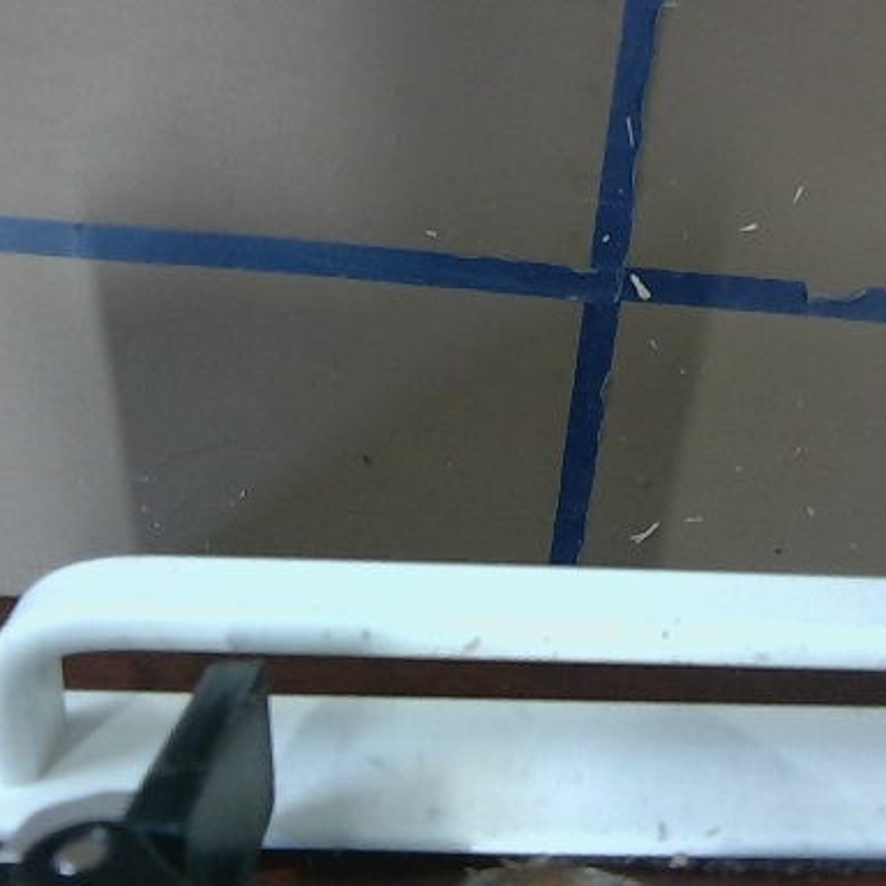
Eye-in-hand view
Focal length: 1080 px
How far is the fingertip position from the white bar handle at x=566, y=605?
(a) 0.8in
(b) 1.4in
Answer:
(a) 0.8in
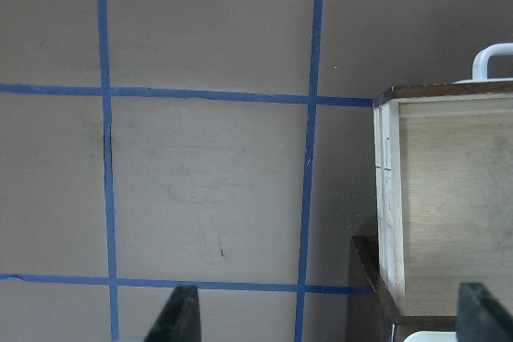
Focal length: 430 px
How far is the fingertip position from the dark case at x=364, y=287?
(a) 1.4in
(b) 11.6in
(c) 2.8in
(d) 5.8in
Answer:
(b) 11.6in
